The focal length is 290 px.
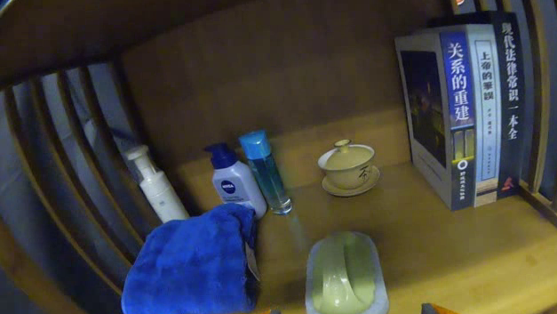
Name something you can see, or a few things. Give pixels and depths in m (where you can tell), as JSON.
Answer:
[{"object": "whitish soap dish", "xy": [346, 285], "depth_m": 0.212}, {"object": "folded blue towel", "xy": [191, 269], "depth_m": 0.288}, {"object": "saucer", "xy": [353, 192], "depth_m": 0.416}, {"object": "white pump bottle", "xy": [157, 185], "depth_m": 0.428}, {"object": "slim clear-blue bottle", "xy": [267, 170]}]

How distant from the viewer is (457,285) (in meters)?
0.211

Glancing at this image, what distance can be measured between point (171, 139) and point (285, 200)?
0.791 ft

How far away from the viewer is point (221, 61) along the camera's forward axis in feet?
1.445

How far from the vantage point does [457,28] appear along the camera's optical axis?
0.229 m

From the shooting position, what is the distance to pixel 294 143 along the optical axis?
19.21 inches

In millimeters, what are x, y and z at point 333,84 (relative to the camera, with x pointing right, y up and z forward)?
(81, 132, 443)

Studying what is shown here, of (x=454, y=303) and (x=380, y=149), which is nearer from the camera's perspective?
(x=454, y=303)

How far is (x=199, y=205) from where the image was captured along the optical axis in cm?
55.6

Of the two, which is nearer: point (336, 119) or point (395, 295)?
point (395, 295)

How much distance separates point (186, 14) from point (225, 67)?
0.125m

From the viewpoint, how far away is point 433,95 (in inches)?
11.78

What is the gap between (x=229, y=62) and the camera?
44.0 centimetres

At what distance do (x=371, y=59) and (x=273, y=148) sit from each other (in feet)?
0.758

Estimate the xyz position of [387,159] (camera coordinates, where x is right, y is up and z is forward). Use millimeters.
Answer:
(191, -2, 487)

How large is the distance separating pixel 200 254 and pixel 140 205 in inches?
7.09

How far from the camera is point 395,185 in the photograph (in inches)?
16.66

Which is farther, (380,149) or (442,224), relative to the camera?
(380,149)
